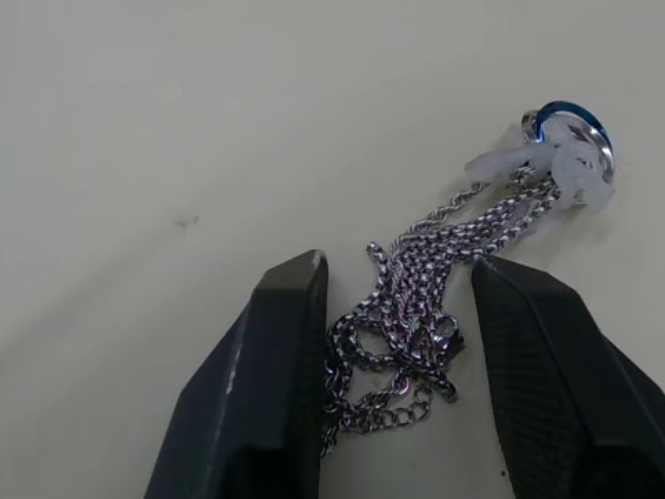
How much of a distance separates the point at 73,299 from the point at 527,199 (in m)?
0.088

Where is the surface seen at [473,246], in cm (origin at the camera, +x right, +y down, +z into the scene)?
(2.7, -0.1, 10.2)

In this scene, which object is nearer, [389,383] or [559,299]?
[559,299]

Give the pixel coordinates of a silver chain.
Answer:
(433, 270)

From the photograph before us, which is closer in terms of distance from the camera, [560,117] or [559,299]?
[559,299]

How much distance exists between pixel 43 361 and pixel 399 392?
0.202 ft

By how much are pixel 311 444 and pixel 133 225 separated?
0.189 ft

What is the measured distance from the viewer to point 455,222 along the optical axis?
106mm

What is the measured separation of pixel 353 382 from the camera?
0.310 feet

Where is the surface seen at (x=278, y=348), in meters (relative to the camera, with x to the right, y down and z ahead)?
(-0.007, 0.012, 0.068)

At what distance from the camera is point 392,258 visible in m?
0.101

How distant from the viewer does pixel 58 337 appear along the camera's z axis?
0.098 meters

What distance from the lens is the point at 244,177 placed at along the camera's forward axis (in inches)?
4.35

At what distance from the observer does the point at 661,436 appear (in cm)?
5.9

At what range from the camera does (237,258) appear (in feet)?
0.339

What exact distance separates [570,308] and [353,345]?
38 millimetres

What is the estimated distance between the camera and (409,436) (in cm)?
9.1
